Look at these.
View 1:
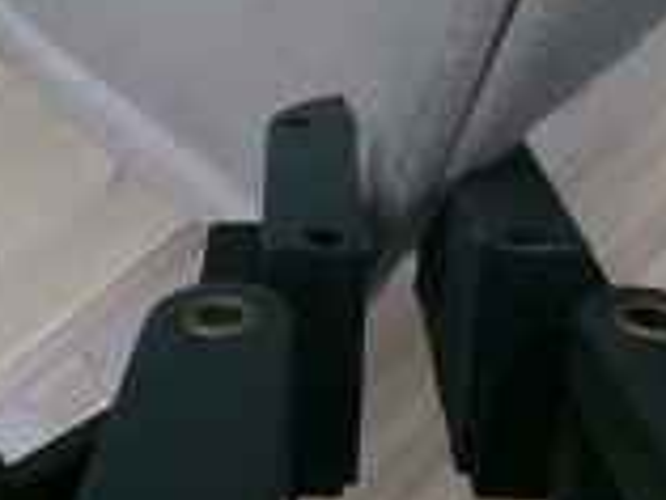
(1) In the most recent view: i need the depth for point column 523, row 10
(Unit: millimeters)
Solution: about 84 mm
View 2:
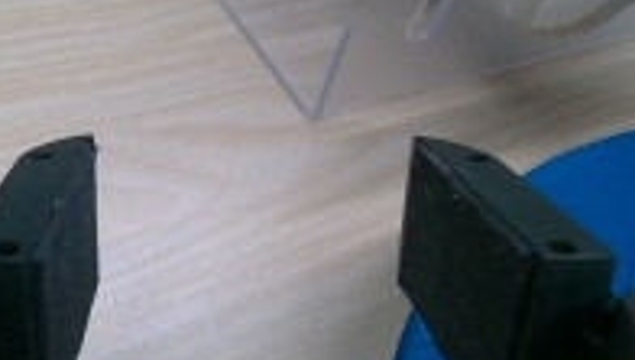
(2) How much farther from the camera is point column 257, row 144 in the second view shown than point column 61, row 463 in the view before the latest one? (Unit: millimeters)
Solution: 139 mm
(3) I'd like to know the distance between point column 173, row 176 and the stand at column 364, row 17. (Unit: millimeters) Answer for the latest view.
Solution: about 67 mm
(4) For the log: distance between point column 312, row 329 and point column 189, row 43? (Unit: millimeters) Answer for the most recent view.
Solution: about 107 mm
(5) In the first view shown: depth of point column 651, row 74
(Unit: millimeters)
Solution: about 245 mm
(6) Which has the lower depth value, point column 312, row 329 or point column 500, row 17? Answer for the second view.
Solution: point column 312, row 329
